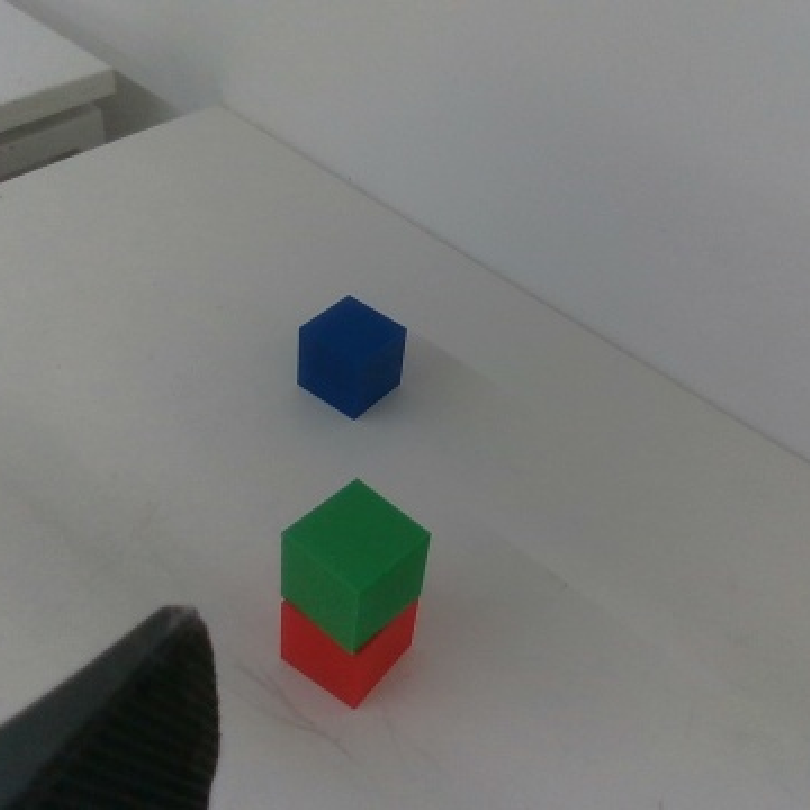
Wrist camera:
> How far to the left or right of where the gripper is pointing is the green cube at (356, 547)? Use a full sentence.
Taken left-right from the claw, the green cube at (356, 547) is located 6.3 cm left.
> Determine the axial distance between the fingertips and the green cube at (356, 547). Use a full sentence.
Measured along the approach axis, the fingertips are short of the green cube at (356, 547) by 31.5 cm.
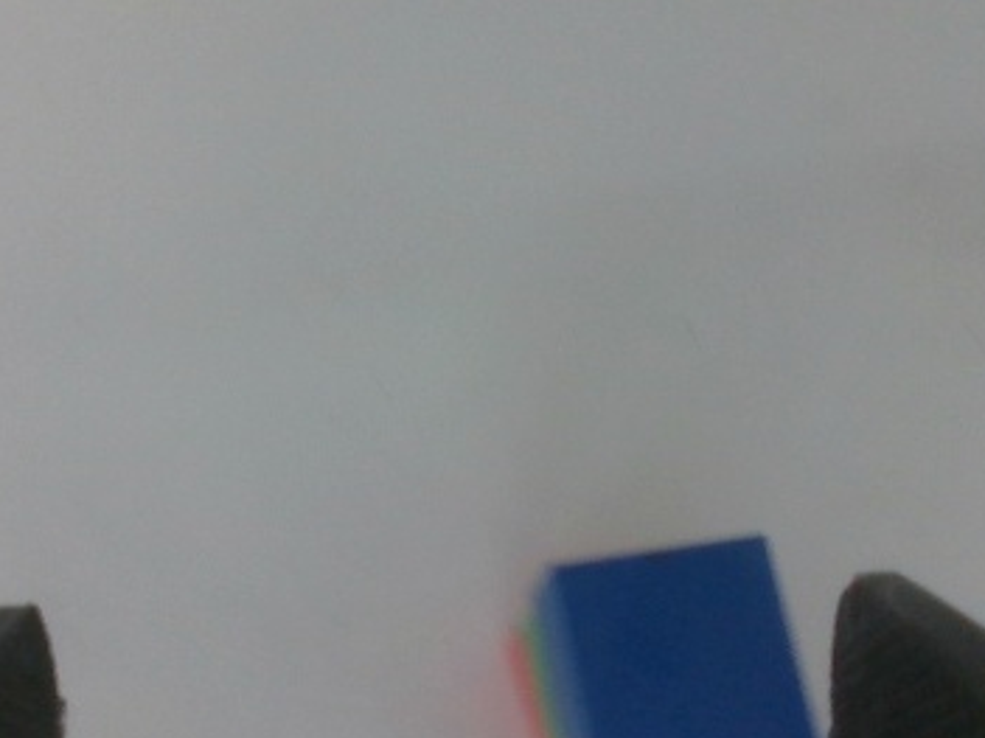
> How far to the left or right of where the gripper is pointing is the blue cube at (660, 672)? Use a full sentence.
Taken left-right from the claw, the blue cube at (660, 672) is located 4.7 cm right.
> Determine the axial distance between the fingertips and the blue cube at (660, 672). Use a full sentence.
Measured along the approach axis, the fingertips are short of the blue cube at (660, 672) by 12.5 cm.
